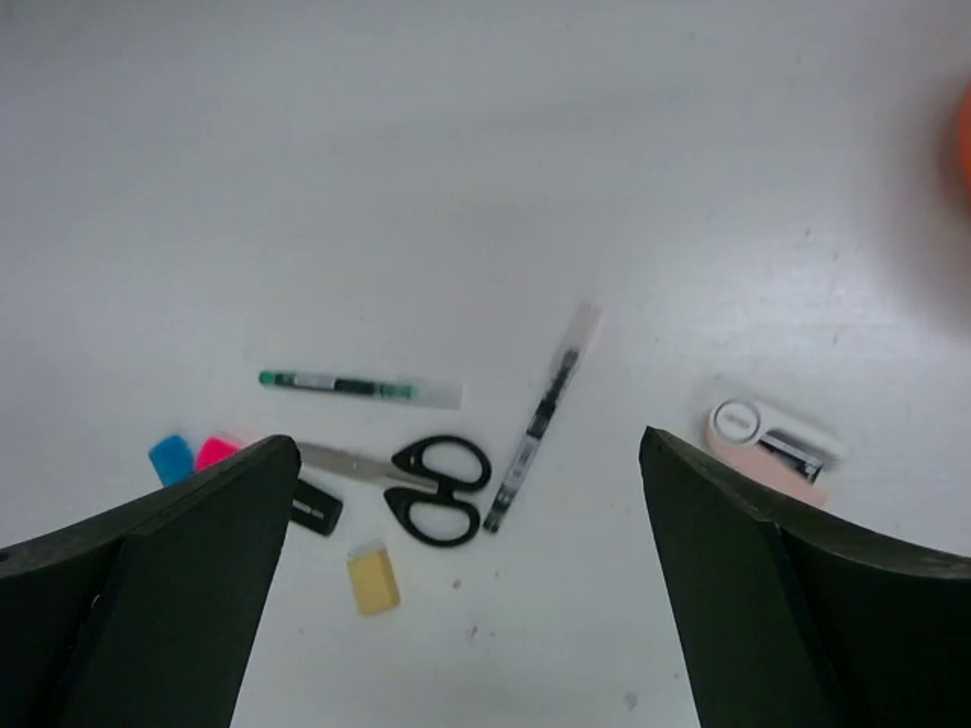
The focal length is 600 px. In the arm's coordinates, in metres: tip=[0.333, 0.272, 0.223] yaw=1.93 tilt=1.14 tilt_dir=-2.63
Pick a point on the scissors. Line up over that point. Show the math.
Scissors: pixel (405, 469)
Spot straight below the gripper: (591, 481)
Offset right in the image ~ -0.108 m
Offset up in the image ~ 0.009 m
Image right, in the arm's axes = (cos(yaw), sin(yaw)) = (cos(1.93), sin(1.93)) = (-0.352, 0.936)
Image up, in the arm's axes = (-sin(yaw), cos(yaw)) = (-0.936, -0.352)
Move = offset right * image right + offset up * image up = -0.108 * (-0.352, 0.936) + 0.009 * (-0.936, -0.352) = (0.030, -0.104) m
New position = tip + move = (0.333, 0.272) + (0.030, -0.104) = (0.363, 0.168) m
Length of the move = sqrt(0.030**2 + (-0.104)**2) = 0.108 m
Already lined up (within 0.02 m)? 0.108 >= 0.02, so no
